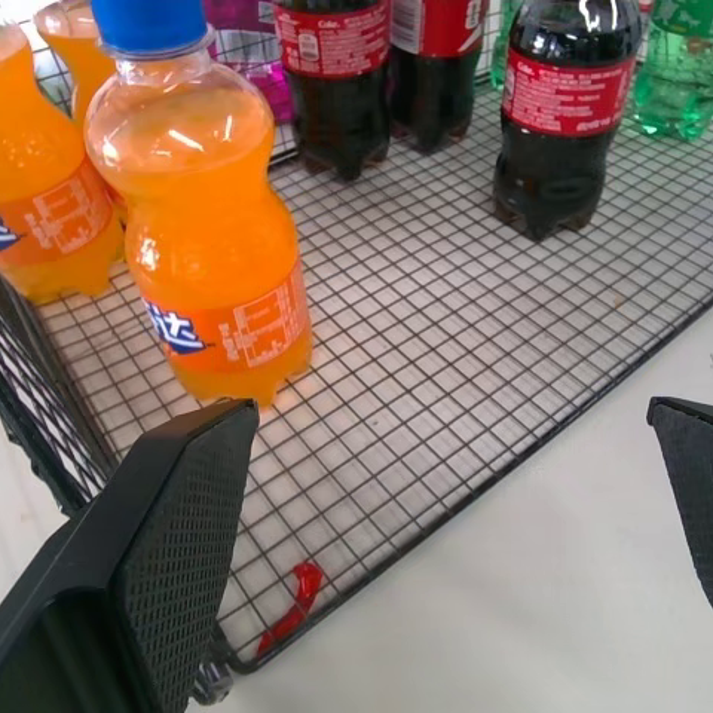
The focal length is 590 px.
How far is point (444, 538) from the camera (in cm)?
22.0
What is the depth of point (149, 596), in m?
0.06
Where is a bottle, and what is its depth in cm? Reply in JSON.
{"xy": [574, 48], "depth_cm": 25.6}
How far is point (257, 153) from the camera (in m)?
0.19
